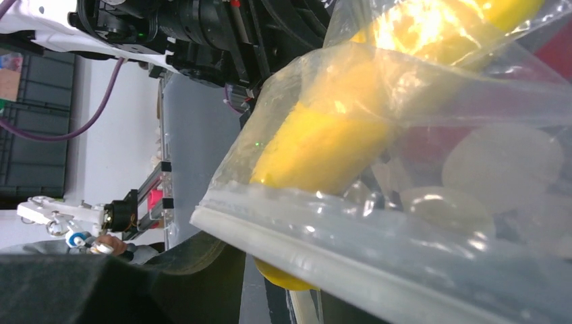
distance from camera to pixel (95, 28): 0.3 m.
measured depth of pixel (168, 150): 0.9 m.
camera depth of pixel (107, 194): 2.1 m.
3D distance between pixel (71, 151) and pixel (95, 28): 2.2 m.
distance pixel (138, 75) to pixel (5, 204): 1.3 m.
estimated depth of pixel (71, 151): 2.0 m.
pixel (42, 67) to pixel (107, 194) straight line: 1.0 m.
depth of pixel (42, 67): 2.1 m.
